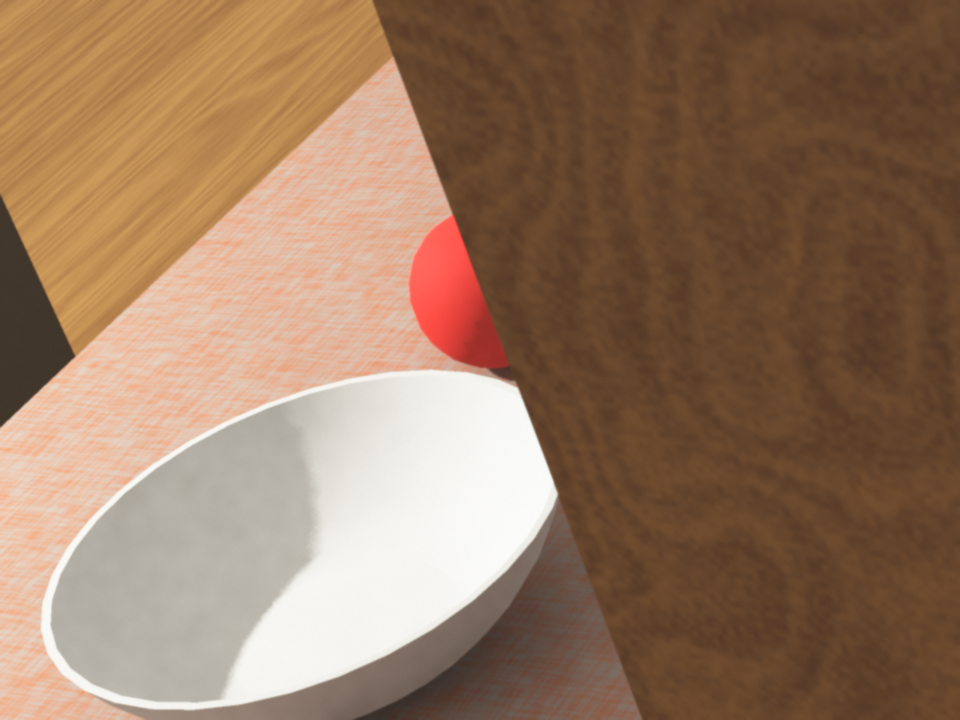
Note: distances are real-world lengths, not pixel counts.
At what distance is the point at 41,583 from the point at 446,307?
178mm

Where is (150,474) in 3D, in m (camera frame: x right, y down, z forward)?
(-0.113, 0.039, 0.987)

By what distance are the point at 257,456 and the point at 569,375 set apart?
1.575 feet

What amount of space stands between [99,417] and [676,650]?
61.1 centimetres

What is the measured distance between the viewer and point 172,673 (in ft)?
3.09

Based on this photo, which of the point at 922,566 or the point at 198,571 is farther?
the point at 198,571

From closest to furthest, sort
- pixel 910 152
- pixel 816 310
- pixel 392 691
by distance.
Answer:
pixel 910 152
pixel 816 310
pixel 392 691

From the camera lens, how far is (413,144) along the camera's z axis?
1262mm

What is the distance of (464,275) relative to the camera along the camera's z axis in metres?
1.03

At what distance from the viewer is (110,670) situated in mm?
925

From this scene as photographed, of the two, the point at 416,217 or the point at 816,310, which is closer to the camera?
the point at 816,310

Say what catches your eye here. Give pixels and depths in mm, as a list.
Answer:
- bowl (307, 554): 986 mm

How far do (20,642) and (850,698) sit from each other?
1.731ft

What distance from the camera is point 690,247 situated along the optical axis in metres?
0.49

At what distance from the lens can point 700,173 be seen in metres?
0.48

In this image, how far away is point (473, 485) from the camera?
0.97 metres

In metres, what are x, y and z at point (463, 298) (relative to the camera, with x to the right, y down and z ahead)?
(-0.006, -0.022, 1.032)

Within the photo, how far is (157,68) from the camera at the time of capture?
3.16 m
